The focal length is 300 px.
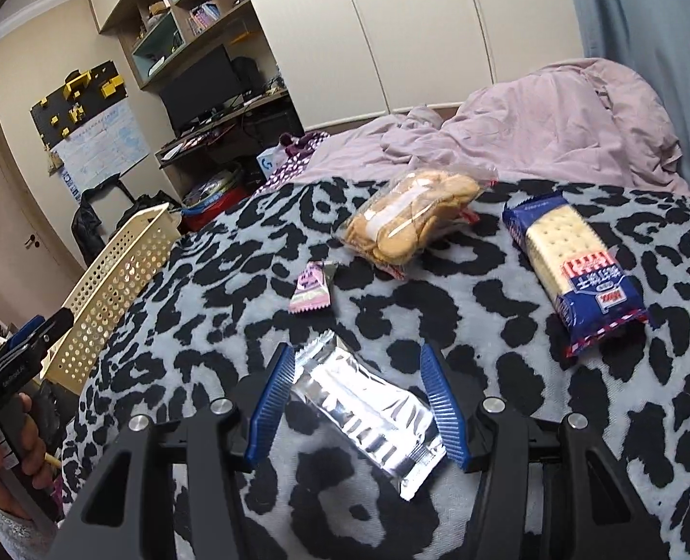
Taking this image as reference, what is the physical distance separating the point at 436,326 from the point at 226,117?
1.782m

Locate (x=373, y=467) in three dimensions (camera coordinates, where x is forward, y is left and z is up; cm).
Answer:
(11.1, -1.2, -8.2)

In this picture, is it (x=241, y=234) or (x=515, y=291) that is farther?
(x=241, y=234)

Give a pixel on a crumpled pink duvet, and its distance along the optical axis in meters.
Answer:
(528,122), 0.526 meters

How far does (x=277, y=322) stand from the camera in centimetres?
19.5

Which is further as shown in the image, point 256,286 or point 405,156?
point 405,156

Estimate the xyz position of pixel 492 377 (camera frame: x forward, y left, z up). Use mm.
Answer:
(121, -68, -46)

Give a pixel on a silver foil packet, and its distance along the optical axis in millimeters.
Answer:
[364,412], 121 millimeters

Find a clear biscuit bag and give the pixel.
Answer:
[407, 224]

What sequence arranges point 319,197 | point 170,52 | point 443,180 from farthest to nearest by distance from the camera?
point 170,52 > point 319,197 > point 443,180

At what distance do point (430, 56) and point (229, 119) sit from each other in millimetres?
1221

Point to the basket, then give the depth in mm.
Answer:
(113,287), 274 mm

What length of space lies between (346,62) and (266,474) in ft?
4.361

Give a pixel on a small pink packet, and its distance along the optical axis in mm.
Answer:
(310, 289), 187 mm

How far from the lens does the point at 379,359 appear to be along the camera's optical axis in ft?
0.496

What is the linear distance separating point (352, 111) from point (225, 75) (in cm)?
94.2

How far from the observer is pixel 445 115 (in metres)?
0.998

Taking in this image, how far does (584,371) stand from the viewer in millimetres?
102

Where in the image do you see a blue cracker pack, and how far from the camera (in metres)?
[576,263], 0.122 metres

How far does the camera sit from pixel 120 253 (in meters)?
0.412

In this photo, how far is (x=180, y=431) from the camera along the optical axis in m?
0.069

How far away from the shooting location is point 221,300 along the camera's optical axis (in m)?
0.233

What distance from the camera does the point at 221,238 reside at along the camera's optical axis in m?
0.311
